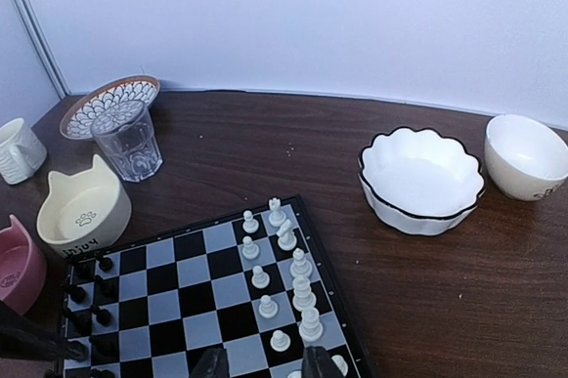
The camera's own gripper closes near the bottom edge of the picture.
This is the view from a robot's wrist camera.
1. Compute the lateral displacement of the cream cat-shaped bowl @ column 84, row 213 from the center of the fingertips.
Close to 23.6 cm left.
2. Identify the one nearer the gripper fingertips: the pink bowl @ column 8, row 264 or the board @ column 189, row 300.
Go with the board.
3. how far is the hand from the white scalloped bowl @ column 423, row 184 at the finger tips
About 32.3 cm.
4. In gripper-forward terms, how far away is the cream cat-shaped bowl @ column 84, row 213 from the tips?
Around 28.7 cm to go.
